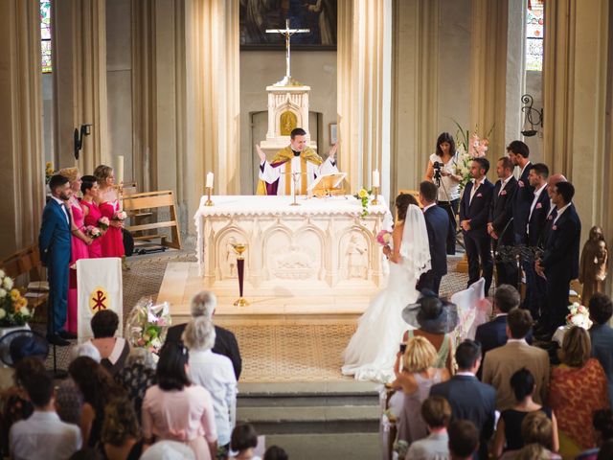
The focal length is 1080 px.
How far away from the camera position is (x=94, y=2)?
1457 cm

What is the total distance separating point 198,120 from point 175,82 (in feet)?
12.0

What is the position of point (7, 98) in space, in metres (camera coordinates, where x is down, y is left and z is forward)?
(-1.36, 3.08, 11.08)

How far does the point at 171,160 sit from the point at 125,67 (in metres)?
1.57

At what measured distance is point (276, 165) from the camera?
40.2 feet

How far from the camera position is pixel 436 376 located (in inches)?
242

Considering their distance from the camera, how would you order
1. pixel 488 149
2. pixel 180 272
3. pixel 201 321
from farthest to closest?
pixel 488 149 > pixel 180 272 > pixel 201 321

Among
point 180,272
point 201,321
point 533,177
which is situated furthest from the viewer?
point 180,272

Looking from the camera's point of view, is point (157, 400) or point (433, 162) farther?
point (433, 162)

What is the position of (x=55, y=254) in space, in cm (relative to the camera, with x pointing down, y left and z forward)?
(22, 221, 947)

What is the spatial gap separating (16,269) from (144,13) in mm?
6760

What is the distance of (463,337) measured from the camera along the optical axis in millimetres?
8258

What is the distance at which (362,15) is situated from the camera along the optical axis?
1216cm

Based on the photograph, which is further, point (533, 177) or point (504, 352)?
point (533, 177)

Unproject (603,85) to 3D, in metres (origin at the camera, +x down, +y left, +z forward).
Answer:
(-1.39, -2.87, 10.39)

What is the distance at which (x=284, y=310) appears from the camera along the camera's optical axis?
33.6 ft

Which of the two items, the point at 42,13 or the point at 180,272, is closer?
the point at 180,272

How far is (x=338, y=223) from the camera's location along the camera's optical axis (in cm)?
1092

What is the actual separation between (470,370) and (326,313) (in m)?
4.46

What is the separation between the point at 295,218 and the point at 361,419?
3354 mm

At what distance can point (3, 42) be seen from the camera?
434 inches

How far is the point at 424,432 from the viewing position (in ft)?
20.0

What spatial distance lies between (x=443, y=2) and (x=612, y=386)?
10972 mm
